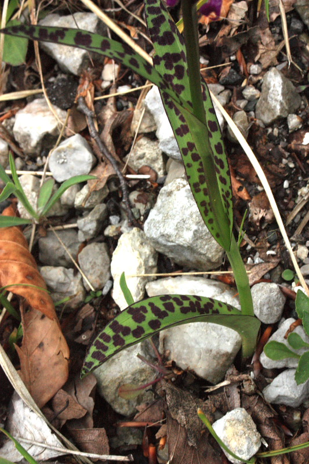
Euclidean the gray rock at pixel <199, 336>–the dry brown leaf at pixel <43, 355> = 3.3 in.
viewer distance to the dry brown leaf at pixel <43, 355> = 13.0 in.
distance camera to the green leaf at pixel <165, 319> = 10.6 in.
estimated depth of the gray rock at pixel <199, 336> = 12.8 in.
